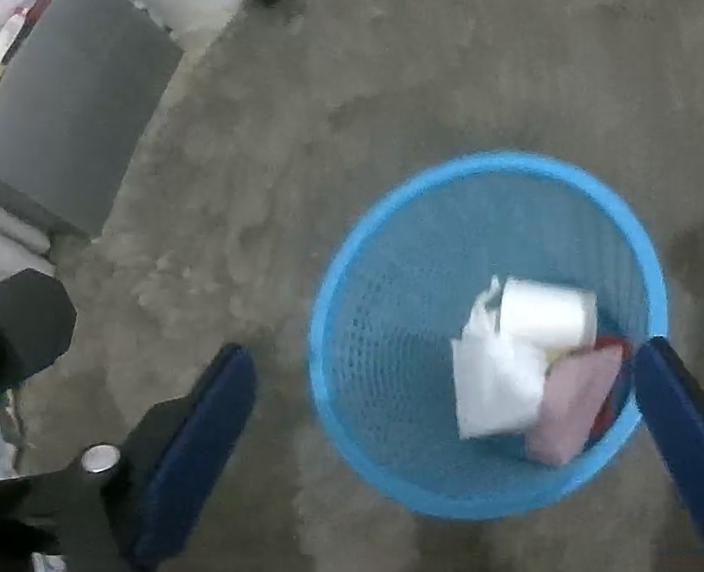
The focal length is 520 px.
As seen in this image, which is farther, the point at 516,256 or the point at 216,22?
the point at 216,22

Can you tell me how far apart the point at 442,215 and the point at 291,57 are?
0.71 meters

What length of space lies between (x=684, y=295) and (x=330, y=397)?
1.205 feet

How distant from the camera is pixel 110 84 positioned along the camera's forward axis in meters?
1.12

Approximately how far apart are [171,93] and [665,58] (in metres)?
1.17

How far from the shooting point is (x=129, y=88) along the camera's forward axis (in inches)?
45.86

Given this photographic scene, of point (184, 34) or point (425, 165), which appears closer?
point (425, 165)

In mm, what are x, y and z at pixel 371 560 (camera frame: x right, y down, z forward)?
(9, 329, 567)

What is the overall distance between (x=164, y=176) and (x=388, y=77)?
0.58 meters

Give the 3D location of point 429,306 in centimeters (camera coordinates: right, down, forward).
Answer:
(7.7, 2.1, 52.3)

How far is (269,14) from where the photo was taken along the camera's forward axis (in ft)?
3.72

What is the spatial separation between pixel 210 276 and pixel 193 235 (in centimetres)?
11.8

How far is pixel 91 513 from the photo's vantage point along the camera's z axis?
0.226ft

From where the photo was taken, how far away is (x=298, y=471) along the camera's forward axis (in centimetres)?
66.7

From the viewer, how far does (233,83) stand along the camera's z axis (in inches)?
43.07

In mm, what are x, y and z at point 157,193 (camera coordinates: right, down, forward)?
(-443, -191, 1110)

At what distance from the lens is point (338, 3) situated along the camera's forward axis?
986 mm

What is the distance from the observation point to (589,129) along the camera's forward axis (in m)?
0.58

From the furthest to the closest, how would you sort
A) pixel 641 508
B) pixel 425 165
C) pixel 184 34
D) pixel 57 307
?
pixel 184 34
pixel 425 165
pixel 641 508
pixel 57 307

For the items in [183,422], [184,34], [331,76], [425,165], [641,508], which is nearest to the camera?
[183,422]

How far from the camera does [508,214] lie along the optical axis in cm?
44.4

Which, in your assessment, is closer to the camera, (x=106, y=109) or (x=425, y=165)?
(x=425, y=165)

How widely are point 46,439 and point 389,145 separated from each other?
1.06 meters
